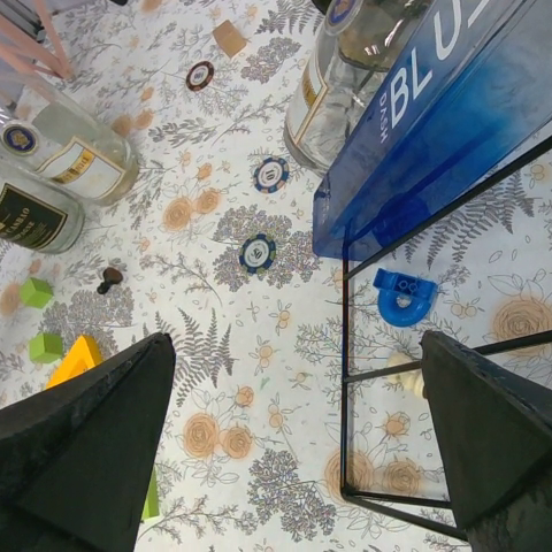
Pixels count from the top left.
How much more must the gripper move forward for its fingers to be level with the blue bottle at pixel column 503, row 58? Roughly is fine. About 109 mm.
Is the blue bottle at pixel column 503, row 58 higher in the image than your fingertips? Yes.
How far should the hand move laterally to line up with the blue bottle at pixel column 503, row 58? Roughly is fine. Right 80 mm.
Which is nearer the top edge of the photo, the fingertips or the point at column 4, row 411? The fingertips.
